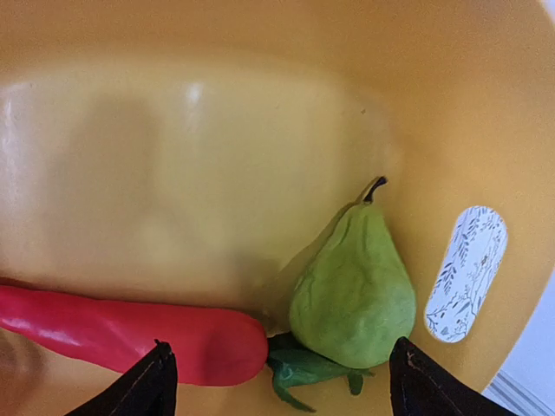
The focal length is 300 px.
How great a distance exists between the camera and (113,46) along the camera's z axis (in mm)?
100

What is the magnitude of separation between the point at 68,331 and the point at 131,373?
0.07 metres

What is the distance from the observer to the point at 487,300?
122 mm

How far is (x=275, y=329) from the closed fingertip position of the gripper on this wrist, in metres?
0.09

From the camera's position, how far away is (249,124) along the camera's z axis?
5.36 inches

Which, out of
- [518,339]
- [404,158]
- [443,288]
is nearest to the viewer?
[518,339]

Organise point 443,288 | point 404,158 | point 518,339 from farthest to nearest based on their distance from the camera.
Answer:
point 404,158 → point 443,288 → point 518,339

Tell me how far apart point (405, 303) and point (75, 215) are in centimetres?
16.9

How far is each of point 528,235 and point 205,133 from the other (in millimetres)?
160

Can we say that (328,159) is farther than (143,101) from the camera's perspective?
Yes

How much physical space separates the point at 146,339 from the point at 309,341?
81mm

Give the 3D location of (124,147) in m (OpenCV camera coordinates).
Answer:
(-0.068, -0.026, 0.117)

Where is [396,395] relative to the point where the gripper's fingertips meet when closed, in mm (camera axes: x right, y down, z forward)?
(39, 13, -11)

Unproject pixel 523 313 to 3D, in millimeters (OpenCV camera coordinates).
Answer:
(122, 54, 105)

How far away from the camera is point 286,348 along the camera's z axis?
0.15m

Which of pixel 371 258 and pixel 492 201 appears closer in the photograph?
pixel 492 201

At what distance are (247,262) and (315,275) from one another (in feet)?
0.12

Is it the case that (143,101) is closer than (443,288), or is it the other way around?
(143,101)

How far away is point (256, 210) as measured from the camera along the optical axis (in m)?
0.15

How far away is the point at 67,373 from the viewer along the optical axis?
137 mm

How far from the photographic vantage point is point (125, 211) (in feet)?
0.41

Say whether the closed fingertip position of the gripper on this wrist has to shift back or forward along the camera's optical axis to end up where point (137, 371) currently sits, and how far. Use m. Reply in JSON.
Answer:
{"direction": "back", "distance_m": 0.023}

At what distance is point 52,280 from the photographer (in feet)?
0.39

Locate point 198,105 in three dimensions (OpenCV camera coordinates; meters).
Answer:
(-0.036, -0.045, 0.124)

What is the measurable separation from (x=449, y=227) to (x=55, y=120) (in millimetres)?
201

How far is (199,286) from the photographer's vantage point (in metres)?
0.15

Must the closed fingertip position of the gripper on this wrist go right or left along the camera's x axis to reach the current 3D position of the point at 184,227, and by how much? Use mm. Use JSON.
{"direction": "left", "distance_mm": 48}
